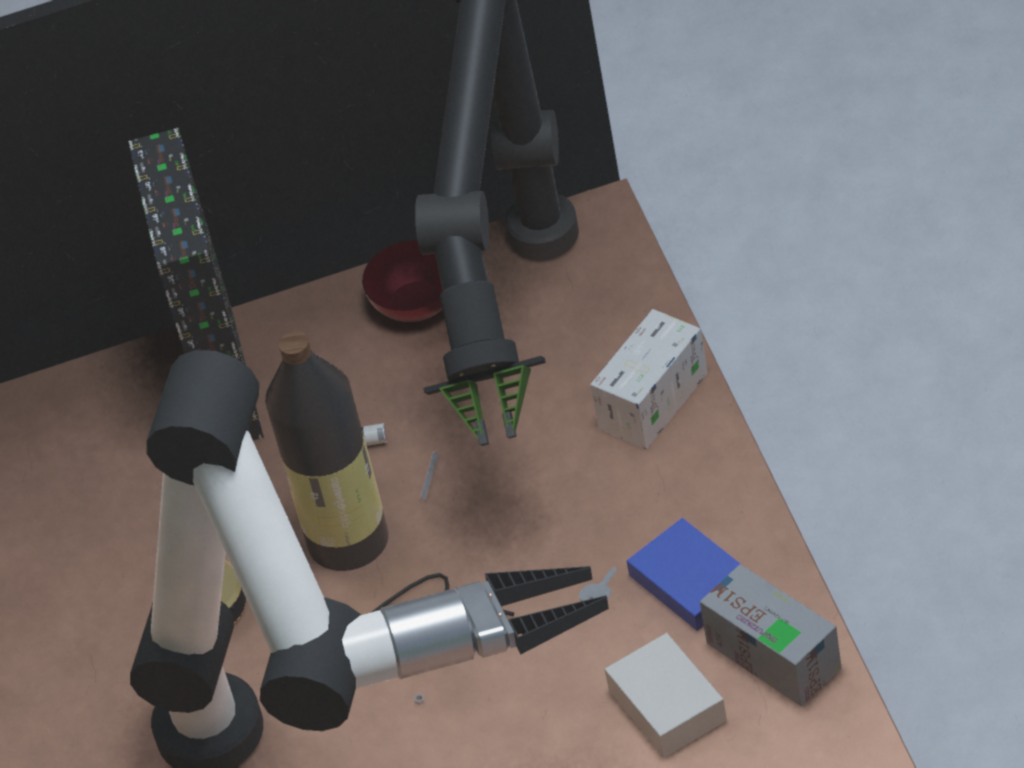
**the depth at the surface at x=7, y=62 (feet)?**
13 ft

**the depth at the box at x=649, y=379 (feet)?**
13 ft

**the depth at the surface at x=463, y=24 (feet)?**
13 ft

